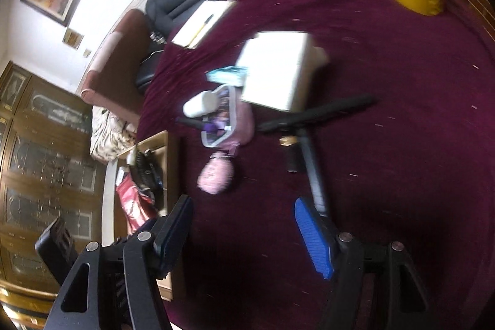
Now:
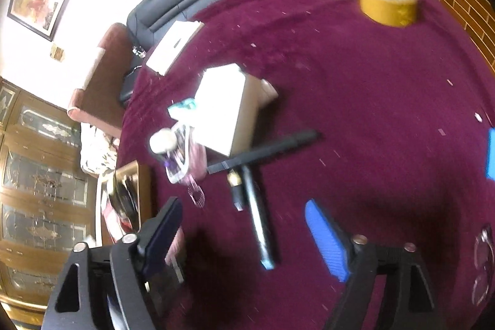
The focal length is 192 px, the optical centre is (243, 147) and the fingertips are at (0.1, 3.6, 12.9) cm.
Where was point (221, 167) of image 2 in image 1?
[277, 124]
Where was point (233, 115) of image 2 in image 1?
[291, 71]
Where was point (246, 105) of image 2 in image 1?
[305, 63]
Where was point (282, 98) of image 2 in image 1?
[332, 66]
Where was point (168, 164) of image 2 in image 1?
[206, 127]
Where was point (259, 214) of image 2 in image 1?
[317, 176]
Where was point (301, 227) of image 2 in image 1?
[362, 192]
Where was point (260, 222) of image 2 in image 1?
[318, 185]
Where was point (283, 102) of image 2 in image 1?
[334, 69]
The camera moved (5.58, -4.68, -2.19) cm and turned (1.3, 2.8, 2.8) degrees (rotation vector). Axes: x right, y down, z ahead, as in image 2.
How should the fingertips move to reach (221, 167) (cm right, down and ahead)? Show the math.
Same point in image 1: (277, 124)
Lens distortion: small
Without the rotation = (277, 124) rotated by (-1.3, -2.8, -2.8) degrees = (266, 127)
Parallax in x = 266 - 221 = 45 px
Pixels from centre = 266 - 243 = 23 px
Depth = (focal length · move right - pixels from centre · move ahead) / parallax = (192 · 5.58 - 23 · (-2.19)) / 45 = (1071.36 - (-50.37)) / 45 = 1121.73 / 45 = 24.9 cm
Right of the camera = (x - centre x) · depth / focal length = (221 - 243) · 24.9 / 192 = -2.9 cm
Down from the camera = (y - centre y) · depth / focal length = (167 - 147) · 24.9 / 192 = 2.6 cm
From the fingertips = (right, down, depth) - fingertips = (-2.9, 2.6, 24.9) - (0.1, 3.6, 12.9) = (-3.0, -1.0, 12.0) cm
If I closed now, would that point be between the fingertips? no
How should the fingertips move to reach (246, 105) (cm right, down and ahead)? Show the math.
Same point in image 1: (305, 63)
Lens distortion: too large to triangulate
Depth ≈ 22.5 cm
Right of the camera = (x - centre x) · depth / focal length = (246 - 243) · 22.5 / 192 = 0.4 cm
Down from the camera = (y - centre y) · depth / focal length = (105 - 147) · 22.5 / 192 = -4.9 cm
From the fingertips = (right, down, depth) - fingertips = (0.4, -4.9, 22.5) - (0.1, 3.6, 12.9) = (0.3, -8.5, 9.6) cm
If I closed now, would that point be between the fingertips? no
